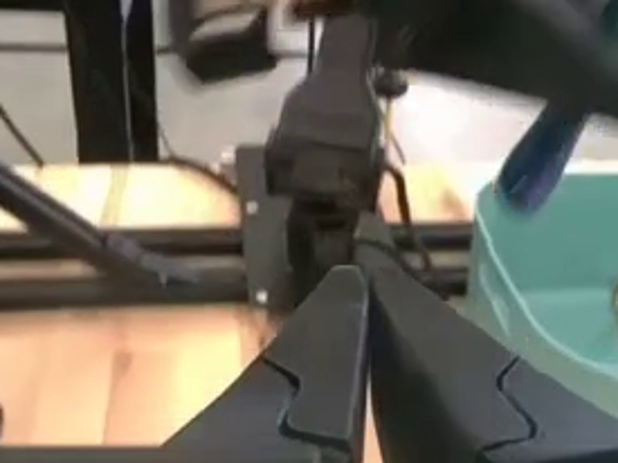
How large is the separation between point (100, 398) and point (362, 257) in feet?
0.730

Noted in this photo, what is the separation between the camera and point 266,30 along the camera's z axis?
207mm

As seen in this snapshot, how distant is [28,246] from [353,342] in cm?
55.3

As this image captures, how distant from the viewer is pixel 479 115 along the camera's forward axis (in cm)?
256.2

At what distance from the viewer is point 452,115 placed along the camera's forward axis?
254.9 centimetres

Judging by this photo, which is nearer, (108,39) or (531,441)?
(531,441)

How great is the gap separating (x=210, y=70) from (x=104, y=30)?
0.818m

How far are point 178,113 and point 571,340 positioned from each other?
1.909 metres

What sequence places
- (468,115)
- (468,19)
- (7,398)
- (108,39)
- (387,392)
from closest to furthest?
(387,392)
(468,19)
(7,398)
(108,39)
(468,115)

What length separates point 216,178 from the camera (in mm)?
688

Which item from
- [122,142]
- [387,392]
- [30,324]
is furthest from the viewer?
[122,142]

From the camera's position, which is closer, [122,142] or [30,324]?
[30,324]

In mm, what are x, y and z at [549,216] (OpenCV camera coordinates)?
(186, -12, 566)

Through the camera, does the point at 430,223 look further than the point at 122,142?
No

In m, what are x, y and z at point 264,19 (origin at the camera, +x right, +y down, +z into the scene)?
(-0.013, -0.061, 0.204)

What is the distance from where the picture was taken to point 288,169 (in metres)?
0.517

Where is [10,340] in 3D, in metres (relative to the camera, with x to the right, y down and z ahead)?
(-0.218, 0.078, 0.538)

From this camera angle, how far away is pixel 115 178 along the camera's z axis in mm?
688

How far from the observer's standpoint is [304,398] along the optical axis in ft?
0.219

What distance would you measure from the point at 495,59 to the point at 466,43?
10mm

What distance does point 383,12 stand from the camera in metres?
0.202

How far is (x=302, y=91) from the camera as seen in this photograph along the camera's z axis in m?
0.502

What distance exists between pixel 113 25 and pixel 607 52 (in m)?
0.879
